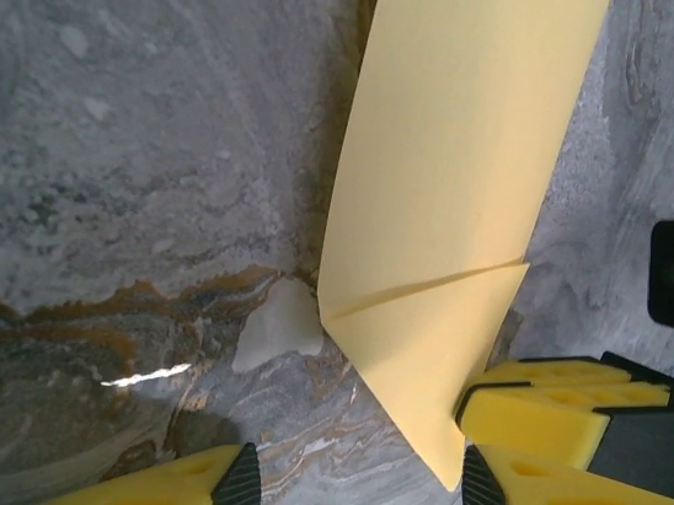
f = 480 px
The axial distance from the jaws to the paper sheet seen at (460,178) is 4.3 cm.
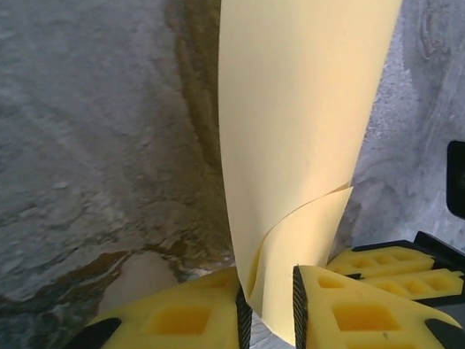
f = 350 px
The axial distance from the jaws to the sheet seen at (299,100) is 2.7 cm.
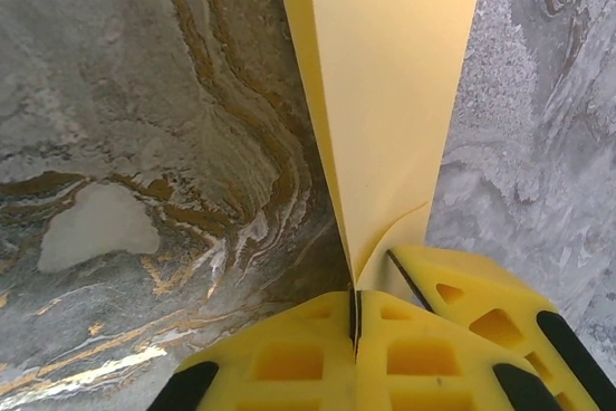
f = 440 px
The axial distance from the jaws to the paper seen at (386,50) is 4.0 cm.
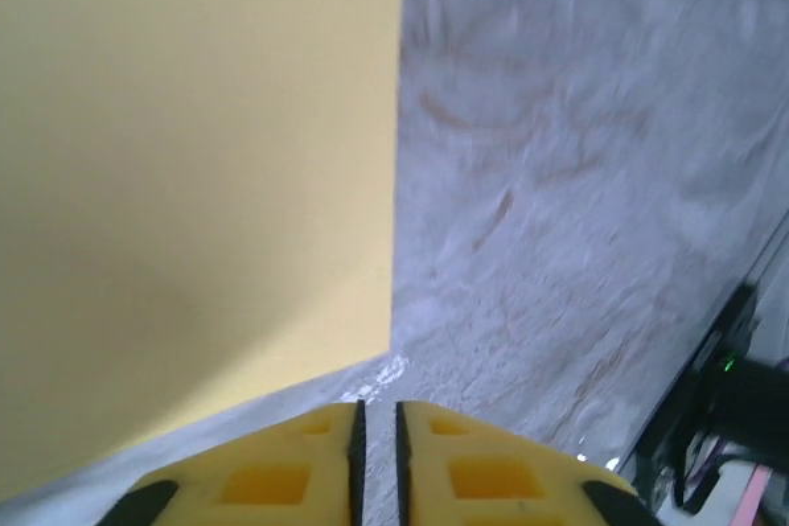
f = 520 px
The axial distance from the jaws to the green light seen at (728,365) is 21.4 cm.
